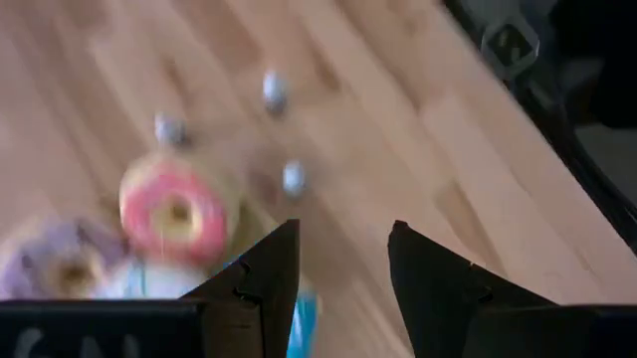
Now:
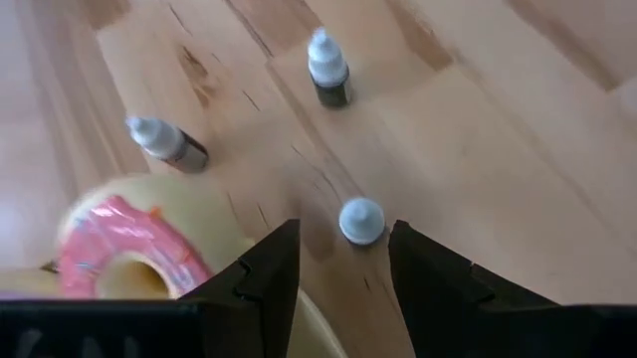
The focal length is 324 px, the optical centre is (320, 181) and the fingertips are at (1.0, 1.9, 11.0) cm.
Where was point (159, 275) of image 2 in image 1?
[188, 213]
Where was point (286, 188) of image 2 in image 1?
[247, 162]
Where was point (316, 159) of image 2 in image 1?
[264, 146]
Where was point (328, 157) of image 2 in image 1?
[272, 145]
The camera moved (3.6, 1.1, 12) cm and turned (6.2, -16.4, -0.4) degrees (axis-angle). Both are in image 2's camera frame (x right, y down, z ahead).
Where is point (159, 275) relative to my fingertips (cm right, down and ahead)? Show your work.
In image 1: (188, 213)
Lens distortion: small
With the camera's turn undone = (188, 213) rotated by (-6.2, 16.4, 0.4) degrees = (286, 245)
Disparity in x = 286 − 159 = 127 px
Pixels from centre = 286 − 320 = -34 px
Depth = (focal length × move right − pixels from centre × move ahead) / disparity = (324 × 3.6 − (-34) × 12) / 127 = (1166.4 − (-408)) / 127 = 1574.4 / 127 = 12.4 cm
Right of the camera = (x − centre x) × depth / focal length = (159 − 320) × 12.4 / 324 = -6.2 cm
Down from the camera = (y − centre y) × depth / focal length = (275 − 181) × 12.4 / 324 = 3.6 cm
Offset = (right, down, depth) − fingertips = (-6.2, 3.6, 12.4) − (1.0, 1.9, 11.0) = (-7.2, 1.7, 1.4) cm
Between the fingers? no
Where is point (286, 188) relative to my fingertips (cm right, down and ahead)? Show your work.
In image 1: (247, 162)
Lens distortion: small
With the camera's turn undone = (247, 162) rotated by (-6.2, 16.4, 0.4) degrees = (341, 197)
Disparity in x = 341 − 286 = 55 px
Pixels from centre = 341 − 320 = 21 px
Depth = (focal length × move right − pixels from centre × move ahead) / disparity = (324 × 3.6 − 21 × 12) / 55 = (1166.4 − 252) / 55 = 914.4 / 55 = 16.6 cm
Right of the camera = (x − centre x) × depth / focal length = (286 − 320) × 16.6 / 324 = -1.7 cm
Down from the camera = (y − centre y) × depth / focal length = (188 − 181) × 16.6 / 324 = 0.4 cm
Offset = (right, down, depth) − fingertips = (-1.7, 0.4, 16.6) − (1.0, 1.9, 11.0) = (-2.7, -1.5, 5.6) cm
Between the fingers? no
